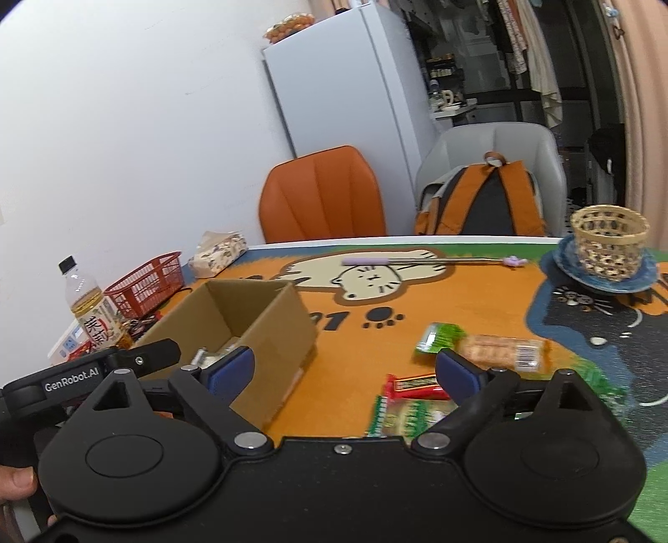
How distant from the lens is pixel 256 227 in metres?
1.160

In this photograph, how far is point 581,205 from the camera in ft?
6.517

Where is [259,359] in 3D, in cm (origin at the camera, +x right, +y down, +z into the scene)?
(-7.5, 7.5, 26.7)

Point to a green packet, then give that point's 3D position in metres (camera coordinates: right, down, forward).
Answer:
[439, 341], at (0.095, 0.065, 0.296)

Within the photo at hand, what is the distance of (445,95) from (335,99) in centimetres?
128.9

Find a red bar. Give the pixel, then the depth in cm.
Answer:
(413, 386), 26.6 cm

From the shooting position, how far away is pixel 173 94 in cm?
80.0

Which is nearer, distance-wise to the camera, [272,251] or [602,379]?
[602,379]

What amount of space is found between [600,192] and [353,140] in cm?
134.0

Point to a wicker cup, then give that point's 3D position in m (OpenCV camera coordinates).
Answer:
(609, 242), at (0.300, -0.037, 0.253)

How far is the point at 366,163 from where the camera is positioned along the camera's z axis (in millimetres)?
1087

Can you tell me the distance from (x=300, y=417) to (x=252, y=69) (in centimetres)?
131.5

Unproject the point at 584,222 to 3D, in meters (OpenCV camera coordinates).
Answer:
(0.336, -0.073, 0.334)

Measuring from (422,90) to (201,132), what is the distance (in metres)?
0.974

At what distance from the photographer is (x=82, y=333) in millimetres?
521

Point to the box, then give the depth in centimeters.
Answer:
(275, 334), 29.1 centimeters

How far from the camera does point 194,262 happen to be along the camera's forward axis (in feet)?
2.287

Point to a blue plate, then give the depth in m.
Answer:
[563, 267], 0.320 m

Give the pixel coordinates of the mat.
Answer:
(342,376)

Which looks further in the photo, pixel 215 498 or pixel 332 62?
pixel 332 62

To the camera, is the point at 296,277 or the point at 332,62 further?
the point at 332,62

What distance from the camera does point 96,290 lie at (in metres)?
0.371

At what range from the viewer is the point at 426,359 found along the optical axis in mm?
313
